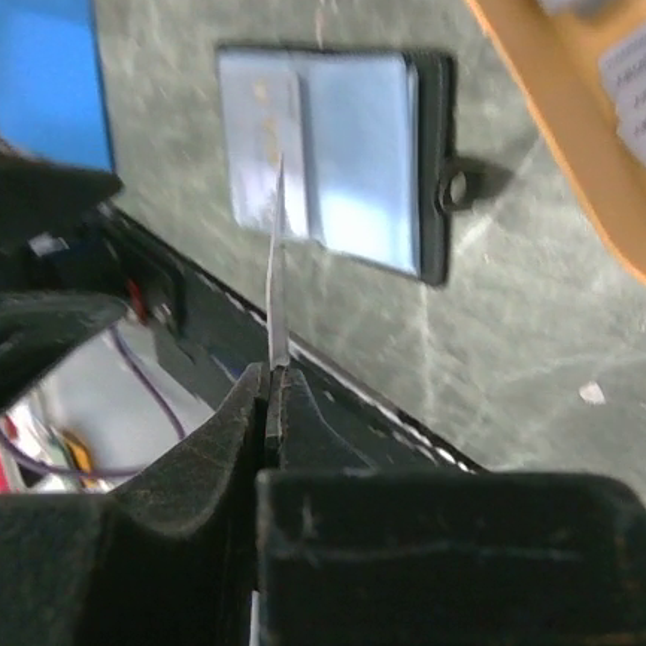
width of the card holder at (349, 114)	0.10 m.
